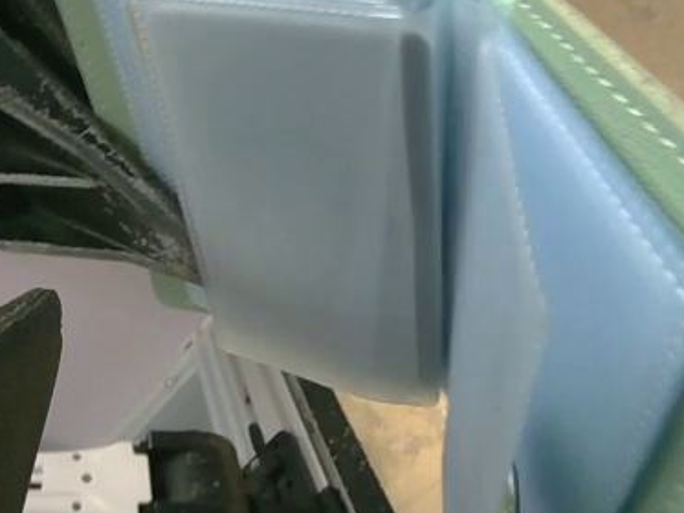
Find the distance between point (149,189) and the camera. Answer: The camera is 15.7 centimeters from point (149,189).
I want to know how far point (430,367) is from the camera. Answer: I'd say 15.8 centimeters.
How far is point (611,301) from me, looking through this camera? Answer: Point (611,301) sits about 7.4 centimeters away.
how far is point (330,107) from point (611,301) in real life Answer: 6.4 centimeters
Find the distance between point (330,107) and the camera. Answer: I'd say 12.2 centimeters.
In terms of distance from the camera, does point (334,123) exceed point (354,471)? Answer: No.
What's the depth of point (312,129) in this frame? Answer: It's about 12.7 centimeters away.
